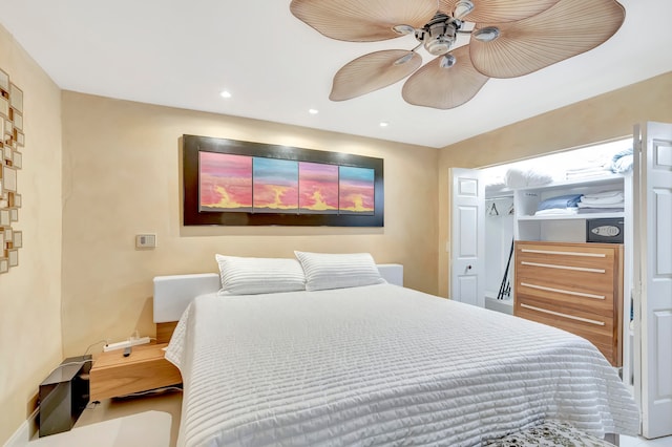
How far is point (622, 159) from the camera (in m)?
2.402
